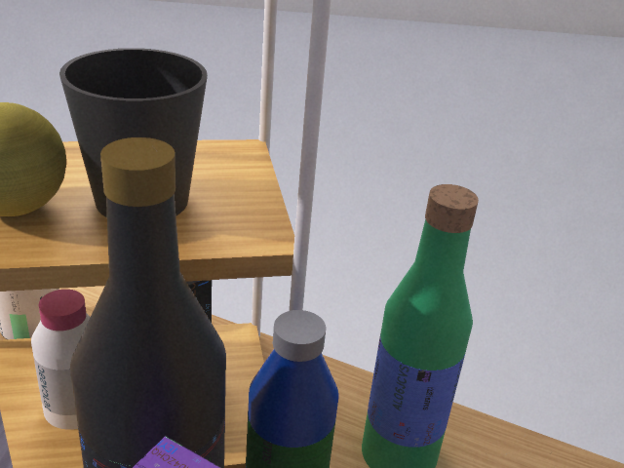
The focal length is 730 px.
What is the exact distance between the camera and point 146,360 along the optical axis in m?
0.332

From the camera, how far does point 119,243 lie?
1.030 feet

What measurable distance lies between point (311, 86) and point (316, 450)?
21.8cm

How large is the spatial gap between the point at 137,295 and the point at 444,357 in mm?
227

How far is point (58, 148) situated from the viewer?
427 mm

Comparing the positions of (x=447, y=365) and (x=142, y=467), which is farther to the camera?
(x=447, y=365)

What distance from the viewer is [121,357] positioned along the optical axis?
332mm

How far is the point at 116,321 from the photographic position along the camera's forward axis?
1.083ft

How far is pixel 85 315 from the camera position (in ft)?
1.679

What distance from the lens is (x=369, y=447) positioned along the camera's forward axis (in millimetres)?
544

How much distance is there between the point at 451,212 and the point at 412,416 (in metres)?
0.159

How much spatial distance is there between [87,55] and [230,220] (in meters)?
0.131

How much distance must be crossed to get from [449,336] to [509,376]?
1260 mm

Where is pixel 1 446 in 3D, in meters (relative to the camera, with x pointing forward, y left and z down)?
(0.243, 0.103, 0.070)

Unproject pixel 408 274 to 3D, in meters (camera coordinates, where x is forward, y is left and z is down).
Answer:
(0.474, -0.063, 0.027)

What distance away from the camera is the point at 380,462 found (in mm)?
537

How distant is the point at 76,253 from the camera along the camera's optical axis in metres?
0.416

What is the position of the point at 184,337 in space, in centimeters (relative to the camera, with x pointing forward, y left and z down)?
(33.9, 5.9, 4.8)

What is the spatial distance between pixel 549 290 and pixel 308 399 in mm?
1652
